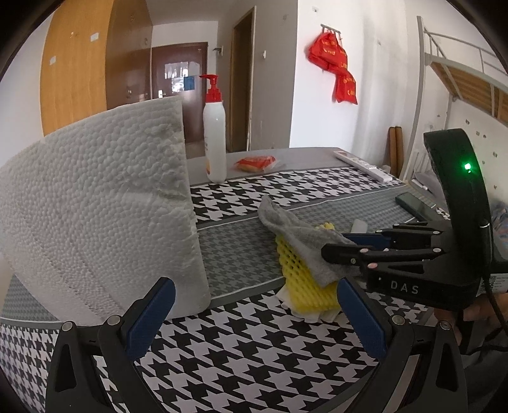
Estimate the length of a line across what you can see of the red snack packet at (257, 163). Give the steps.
Real span ≈ 8.3 cm
Edges: (235, 165), (275, 163)
Apparent span = √((275 - 235)² + (165 - 163)²) = 40 px
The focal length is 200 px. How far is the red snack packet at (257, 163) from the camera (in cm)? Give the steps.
Depth = focal length × real span / apparent span = 200 × 8.3 / 40 = 41.5 cm
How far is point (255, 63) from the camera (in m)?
1.48
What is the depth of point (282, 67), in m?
1.15
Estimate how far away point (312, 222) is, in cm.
26.6
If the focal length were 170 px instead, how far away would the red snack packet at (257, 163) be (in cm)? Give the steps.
Depth = focal length × real span / apparent span = 170 × 8.3 / 40 = 35.3 cm
